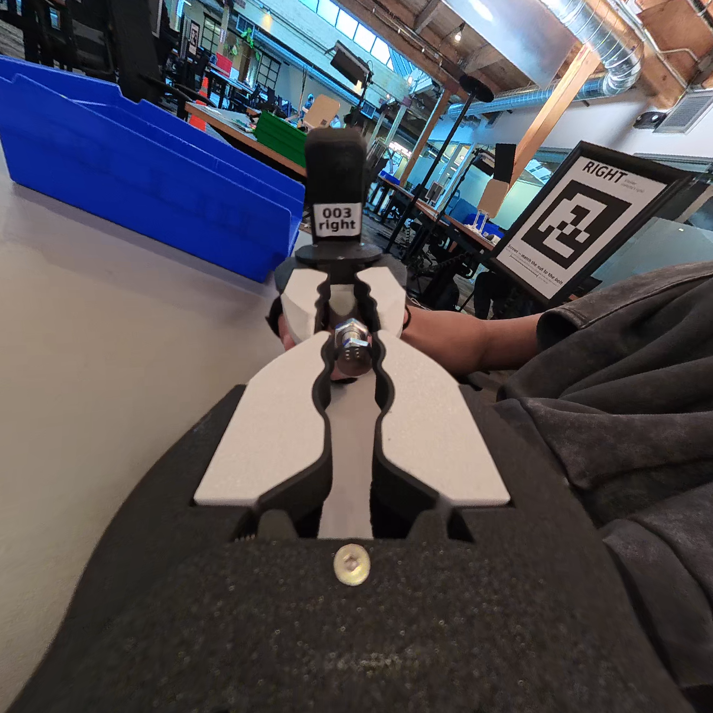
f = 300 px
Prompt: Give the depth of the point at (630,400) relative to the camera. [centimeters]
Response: Looking through the camera, the point at (630,400) is about 27.8 cm away.

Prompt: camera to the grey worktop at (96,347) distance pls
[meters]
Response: The grey worktop at (96,347) lies at roughly 0.211 m from the camera.

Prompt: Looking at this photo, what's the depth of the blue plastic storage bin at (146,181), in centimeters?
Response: The camera is separated from the blue plastic storage bin at (146,181) by 31.0 cm.

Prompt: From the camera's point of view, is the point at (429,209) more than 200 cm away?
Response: Yes.

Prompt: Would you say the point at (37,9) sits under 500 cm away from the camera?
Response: Yes.

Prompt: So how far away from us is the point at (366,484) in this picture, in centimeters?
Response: From the lens, the point at (366,484) is about 22.9 cm away.

